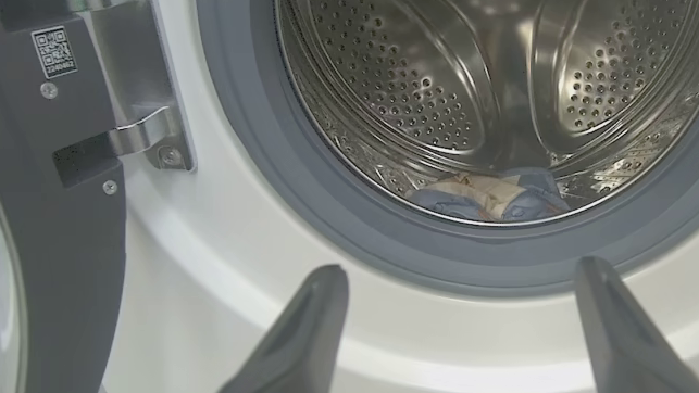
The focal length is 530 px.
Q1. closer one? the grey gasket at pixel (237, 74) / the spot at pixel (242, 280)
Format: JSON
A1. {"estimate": "grey gasket at pixel (237, 74)"}

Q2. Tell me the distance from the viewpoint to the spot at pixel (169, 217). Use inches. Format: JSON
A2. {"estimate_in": 15.0}

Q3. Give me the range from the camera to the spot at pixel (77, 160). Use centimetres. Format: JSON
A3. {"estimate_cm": 30.4}

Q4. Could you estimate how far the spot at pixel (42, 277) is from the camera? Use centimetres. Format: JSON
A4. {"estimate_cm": 28.8}

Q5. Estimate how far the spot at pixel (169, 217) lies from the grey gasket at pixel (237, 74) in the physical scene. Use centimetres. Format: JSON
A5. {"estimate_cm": 11.2}

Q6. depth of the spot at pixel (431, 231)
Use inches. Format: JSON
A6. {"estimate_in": 15.8}

